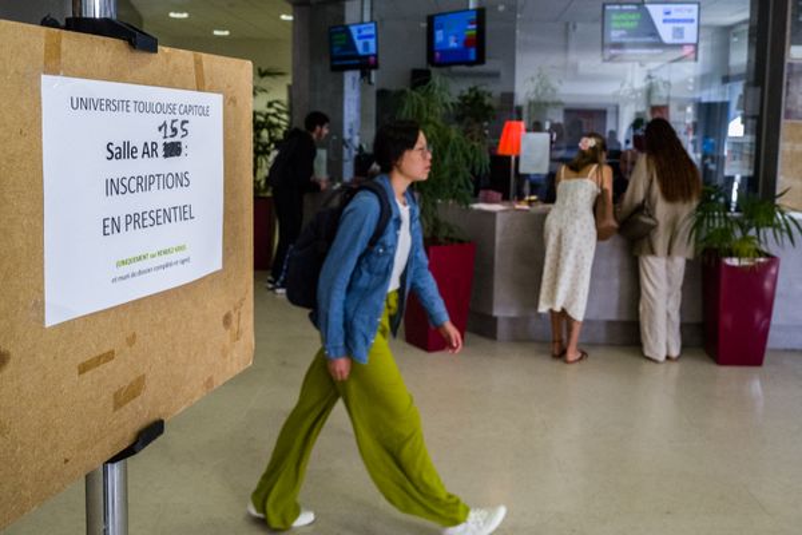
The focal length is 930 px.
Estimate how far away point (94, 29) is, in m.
1.07
